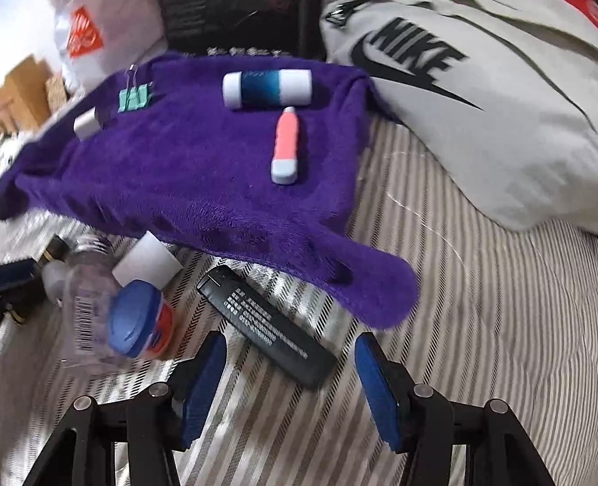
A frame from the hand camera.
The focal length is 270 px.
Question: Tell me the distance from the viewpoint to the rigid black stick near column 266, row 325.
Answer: 12.2 cm

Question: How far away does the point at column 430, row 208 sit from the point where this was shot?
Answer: 17.9 cm

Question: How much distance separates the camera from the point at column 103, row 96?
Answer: 24.8 cm

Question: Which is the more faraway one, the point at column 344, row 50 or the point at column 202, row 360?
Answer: the point at column 344, row 50

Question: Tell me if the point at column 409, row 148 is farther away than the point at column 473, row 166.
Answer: yes

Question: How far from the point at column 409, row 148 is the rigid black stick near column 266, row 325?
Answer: 19.0 cm

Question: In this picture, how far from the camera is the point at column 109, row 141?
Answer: 21.4 cm

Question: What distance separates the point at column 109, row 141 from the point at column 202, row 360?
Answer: 25.0 cm

